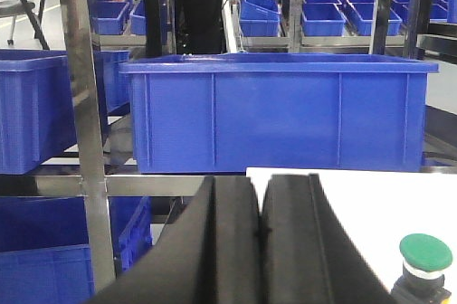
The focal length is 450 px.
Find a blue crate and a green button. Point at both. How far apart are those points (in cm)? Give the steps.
Blue crate: at (313, 109), depth ≈ 66.5 cm
Green button: at (424, 251), depth ≈ 32.5 cm
Difference in the image plane ≈ 9.8 cm
Depth difference = 66.5 − 32.5 = 34.0 cm
Total distance = √(difference in the image plane² + depth difference²) = √(9.8² + 34.0²) = 35.4 cm
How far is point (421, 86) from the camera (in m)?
0.667
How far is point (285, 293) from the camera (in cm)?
7.4
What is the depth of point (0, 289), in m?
0.898
